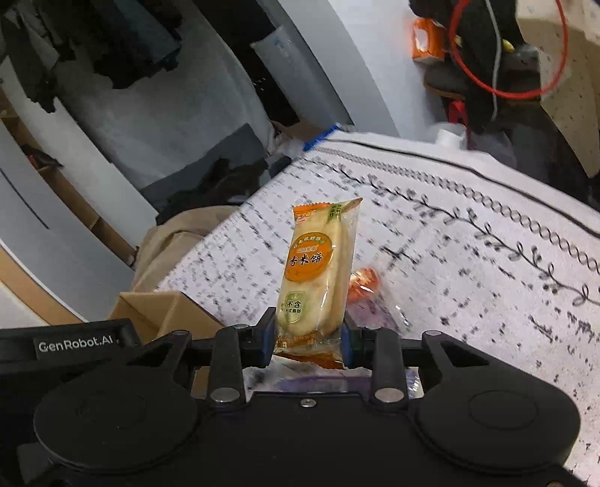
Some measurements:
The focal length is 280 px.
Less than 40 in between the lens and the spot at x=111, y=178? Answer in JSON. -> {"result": false}
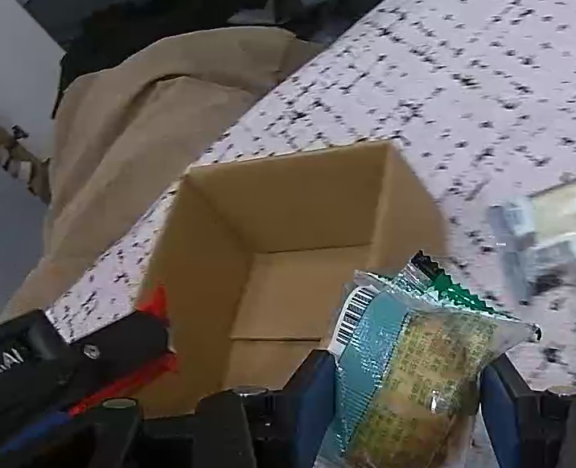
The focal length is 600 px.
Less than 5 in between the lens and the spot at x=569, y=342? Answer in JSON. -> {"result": false}
